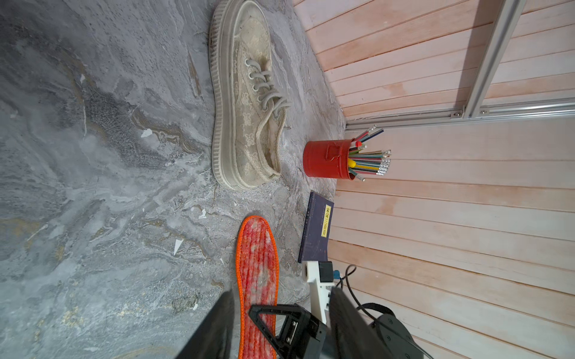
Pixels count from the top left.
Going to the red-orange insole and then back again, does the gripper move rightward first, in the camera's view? no
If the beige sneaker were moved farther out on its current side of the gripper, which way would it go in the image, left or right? left
